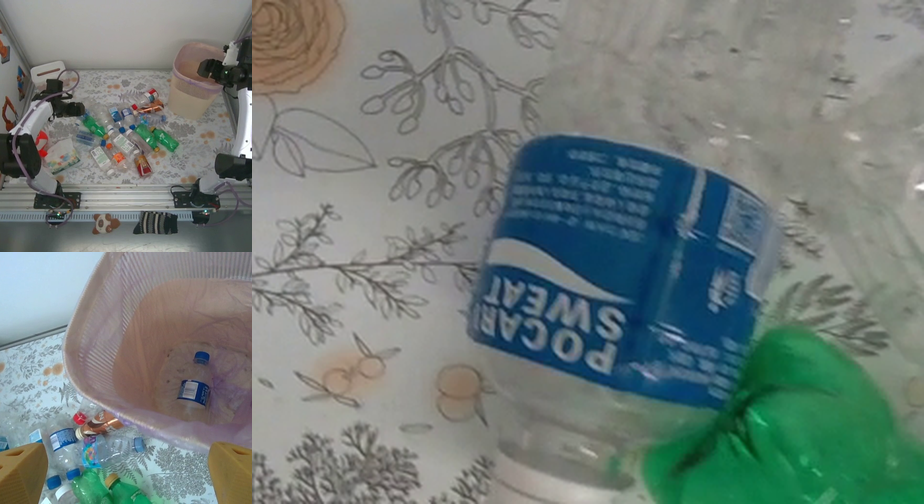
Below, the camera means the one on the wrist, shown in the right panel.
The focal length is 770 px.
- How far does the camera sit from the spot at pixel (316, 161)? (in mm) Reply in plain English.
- The camera is separated from the spot at pixel (316, 161) by 202mm.
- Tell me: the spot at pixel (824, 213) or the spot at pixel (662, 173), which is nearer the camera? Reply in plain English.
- Comparing how far the spot at pixel (824, 213) and the spot at pixel (662, 173) are from the camera, the nearer is the spot at pixel (662, 173).
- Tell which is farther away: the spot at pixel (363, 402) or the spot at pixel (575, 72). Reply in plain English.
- Of the spot at pixel (363, 402) and the spot at pixel (575, 72), the one with the larger depth is the spot at pixel (363, 402).
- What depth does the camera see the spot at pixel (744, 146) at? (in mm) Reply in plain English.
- From where the picture was taken, the spot at pixel (744, 146) is about 157mm away.
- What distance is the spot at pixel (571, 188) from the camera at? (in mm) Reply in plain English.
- The distance from the camera to the spot at pixel (571, 188) is 153mm.
